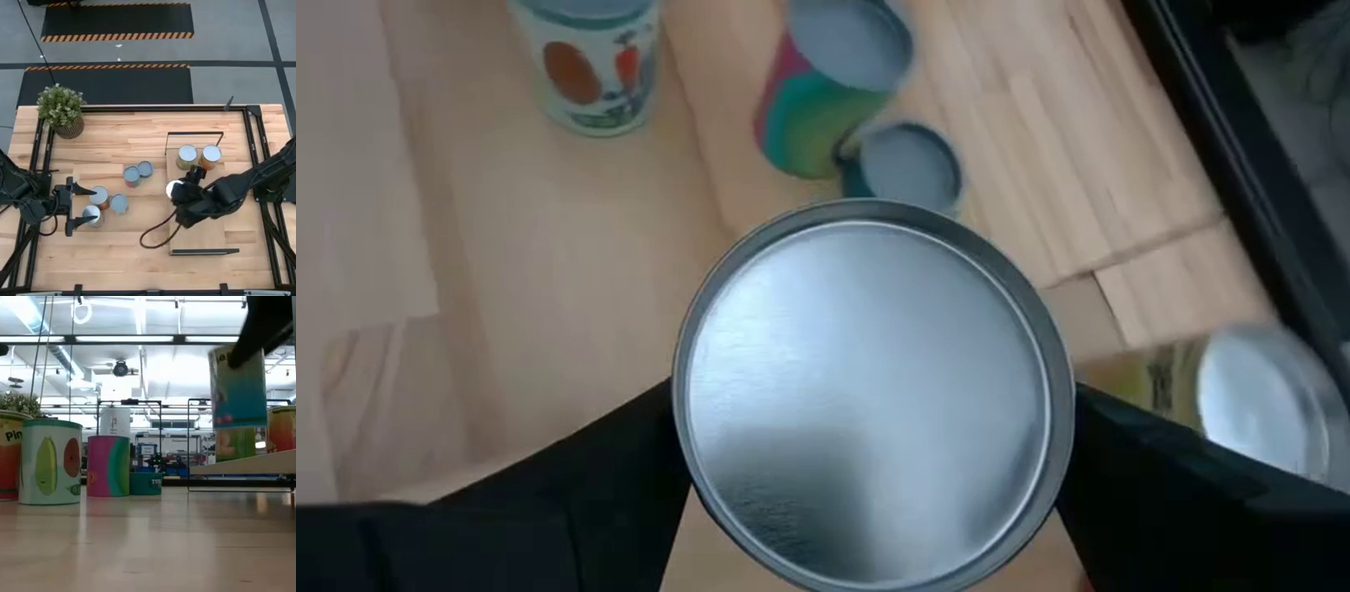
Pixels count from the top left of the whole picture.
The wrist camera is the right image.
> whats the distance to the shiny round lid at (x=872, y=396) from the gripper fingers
1.8 centimeters.
